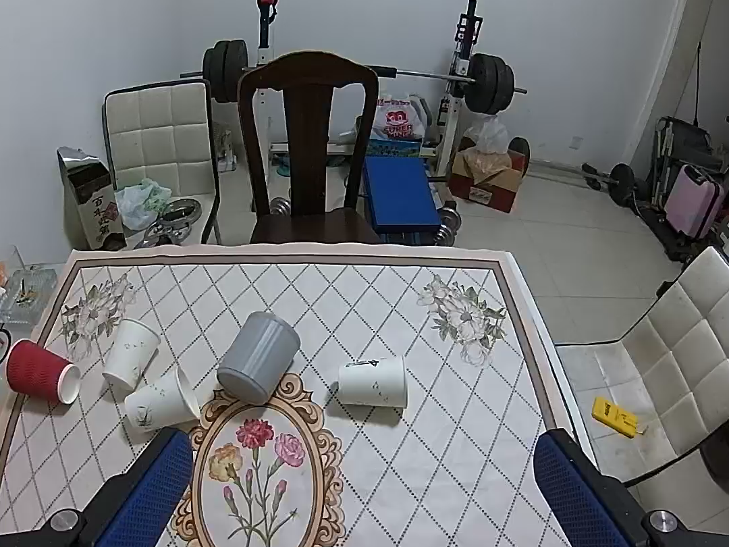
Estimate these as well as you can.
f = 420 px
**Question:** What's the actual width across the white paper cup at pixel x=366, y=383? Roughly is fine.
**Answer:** Best guess: 6cm.

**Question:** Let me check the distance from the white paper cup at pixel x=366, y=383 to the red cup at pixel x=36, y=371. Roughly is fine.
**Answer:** I'd say 48cm.

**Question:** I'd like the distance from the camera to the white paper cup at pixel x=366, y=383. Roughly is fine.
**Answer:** That's 53cm.

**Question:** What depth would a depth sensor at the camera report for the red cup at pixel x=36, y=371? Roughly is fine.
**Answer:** Its depth is about 46cm.

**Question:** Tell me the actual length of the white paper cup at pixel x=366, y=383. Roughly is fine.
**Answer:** Somewhere around 9cm.

